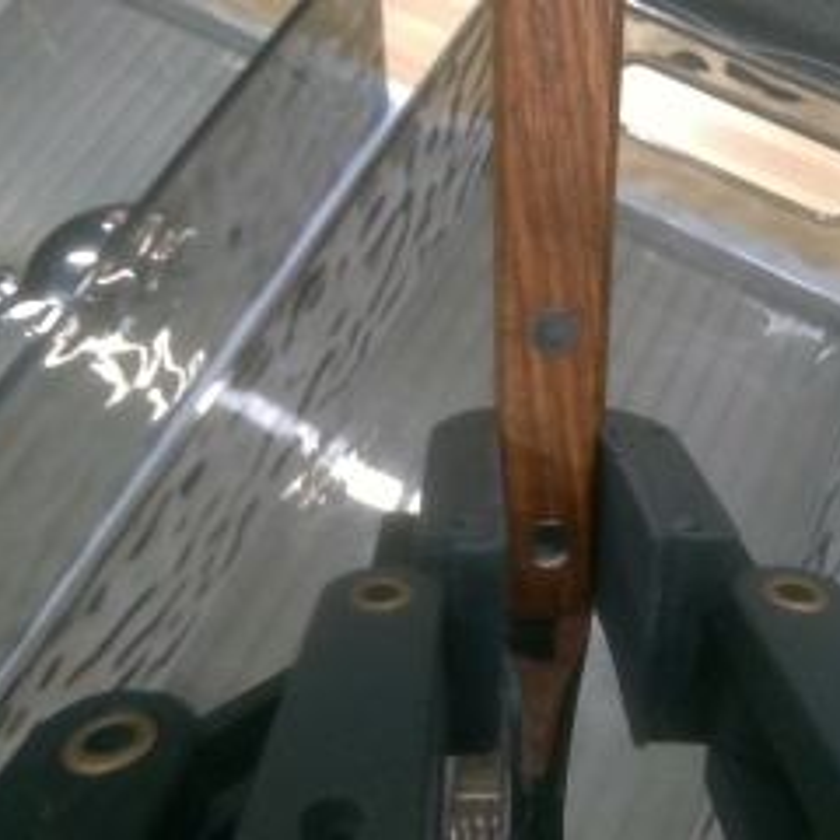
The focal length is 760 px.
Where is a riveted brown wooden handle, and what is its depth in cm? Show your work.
Location: (558, 36)
Edge pixels: (498, 308), (607, 308)
Size in pixels = 607 - 498 = 109 px
True size: about 1.1 cm
Distance = focal length * true size / size in pixels = 760 * 1.1 / 109 = 7.7 cm
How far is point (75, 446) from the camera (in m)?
0.193
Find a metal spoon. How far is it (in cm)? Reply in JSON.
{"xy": [61, 267], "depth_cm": 25.1}
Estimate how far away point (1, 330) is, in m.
0.244
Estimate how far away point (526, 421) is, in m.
0.080
